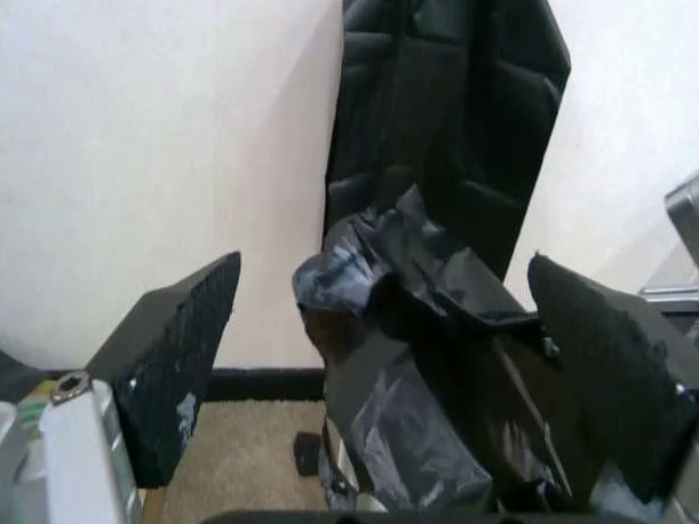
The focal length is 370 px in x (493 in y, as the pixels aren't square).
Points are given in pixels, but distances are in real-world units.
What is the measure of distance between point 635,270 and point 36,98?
93.0cm

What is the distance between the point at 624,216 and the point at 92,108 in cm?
79.5

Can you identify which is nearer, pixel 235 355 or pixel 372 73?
pixel 372 73

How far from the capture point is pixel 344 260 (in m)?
0.307

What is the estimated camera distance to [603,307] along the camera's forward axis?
0.301ft

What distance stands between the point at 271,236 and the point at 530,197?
34.6cm

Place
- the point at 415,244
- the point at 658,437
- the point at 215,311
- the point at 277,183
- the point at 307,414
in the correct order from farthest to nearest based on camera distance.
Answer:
the point at 307,414
the point at 277,183
the point at 415,244
the point at 215,311
the point at 658,437

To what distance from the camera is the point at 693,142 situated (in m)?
0.595

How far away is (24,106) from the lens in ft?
1.321

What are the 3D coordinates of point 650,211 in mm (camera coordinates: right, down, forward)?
(527, -67, 632)

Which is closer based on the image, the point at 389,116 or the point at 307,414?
the point at 389,116

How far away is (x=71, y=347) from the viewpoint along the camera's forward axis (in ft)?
1.700

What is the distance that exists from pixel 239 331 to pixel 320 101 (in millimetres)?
283

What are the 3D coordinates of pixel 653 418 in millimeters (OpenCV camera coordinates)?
(64, 25, 76)

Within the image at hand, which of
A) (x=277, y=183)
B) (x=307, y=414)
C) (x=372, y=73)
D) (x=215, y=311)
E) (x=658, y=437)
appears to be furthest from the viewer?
(x=307, y=414)

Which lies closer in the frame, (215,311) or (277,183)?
(215,311)

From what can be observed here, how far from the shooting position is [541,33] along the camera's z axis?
415 millimetres

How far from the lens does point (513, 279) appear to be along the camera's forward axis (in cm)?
62.9

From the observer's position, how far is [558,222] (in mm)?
603

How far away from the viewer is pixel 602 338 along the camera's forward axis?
9.0 centimetres

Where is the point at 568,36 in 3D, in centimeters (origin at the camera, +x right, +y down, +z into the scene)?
(29.8, -23.0, 49.5)

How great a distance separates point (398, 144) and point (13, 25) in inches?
16.39

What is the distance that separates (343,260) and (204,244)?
272 millimetres
